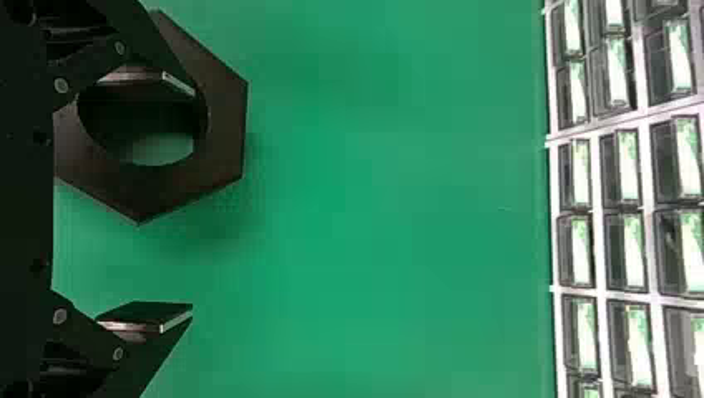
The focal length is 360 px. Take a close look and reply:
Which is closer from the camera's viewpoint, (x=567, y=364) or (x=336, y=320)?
(x=336, y=320)

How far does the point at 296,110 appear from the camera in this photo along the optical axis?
0.292m

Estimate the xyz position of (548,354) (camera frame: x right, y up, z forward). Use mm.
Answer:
(205, -160, 374)

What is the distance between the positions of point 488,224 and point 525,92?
0.166 m

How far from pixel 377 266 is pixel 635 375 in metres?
0.247

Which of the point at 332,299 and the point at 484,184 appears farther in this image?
the point at 484,184

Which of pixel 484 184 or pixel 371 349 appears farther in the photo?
pixel 484 184

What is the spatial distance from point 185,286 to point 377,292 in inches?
5.83

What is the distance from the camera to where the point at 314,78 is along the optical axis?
0.301m

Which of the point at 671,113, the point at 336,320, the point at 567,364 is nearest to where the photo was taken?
the point at 336,320

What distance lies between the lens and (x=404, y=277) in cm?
31.3

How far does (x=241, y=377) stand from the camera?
0.255 metres

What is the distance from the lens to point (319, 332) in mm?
278

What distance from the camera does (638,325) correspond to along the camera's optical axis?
31.2 centimetres

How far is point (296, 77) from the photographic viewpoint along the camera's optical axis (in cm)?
29.5

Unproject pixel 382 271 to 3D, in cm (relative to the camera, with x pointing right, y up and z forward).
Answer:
(2.5, -5.8, 30.5)

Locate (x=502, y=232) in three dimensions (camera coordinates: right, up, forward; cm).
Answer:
(15.2, -3.1, 36.6)

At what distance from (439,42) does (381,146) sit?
135mm

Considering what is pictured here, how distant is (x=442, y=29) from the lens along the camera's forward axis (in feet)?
1.192

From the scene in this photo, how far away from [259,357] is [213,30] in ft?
0.817

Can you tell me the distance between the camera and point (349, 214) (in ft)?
0.979

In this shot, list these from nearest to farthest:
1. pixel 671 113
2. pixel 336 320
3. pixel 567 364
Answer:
pixel 336 320 → pixel 671 113 → pixel 567 364

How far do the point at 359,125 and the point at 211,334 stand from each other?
20.0cm
